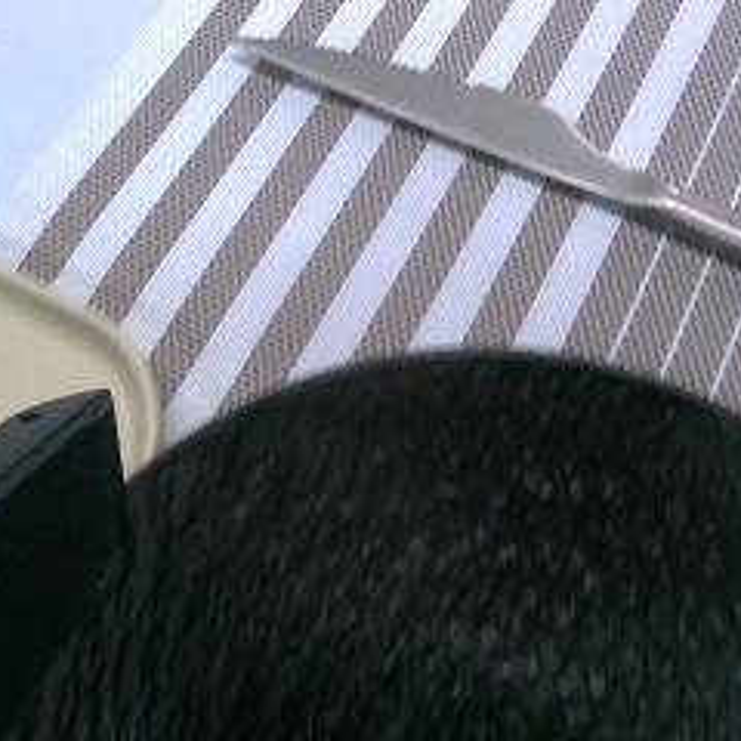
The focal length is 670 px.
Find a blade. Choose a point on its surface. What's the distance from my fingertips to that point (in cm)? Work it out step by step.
Where the fingertips would meet: at (444, 409), depth ≈ 11.2 cm
Blade: at (480, 115), depth ≈ 18.4 cm
Forward = object depth - fingertip depth = 18.4 - 11.2 = 7.2 cm
Right of the fingertips ≈ 1.6 cm
Down from the fingertips ≈ -7.6 cm
Straight-line distance = √(forward² + right² + down²) = √(7.2² + 1.6² + (-7.6)²) = 10.6 cm
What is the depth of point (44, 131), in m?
0.188
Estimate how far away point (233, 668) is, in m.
0.132
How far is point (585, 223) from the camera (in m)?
0.177
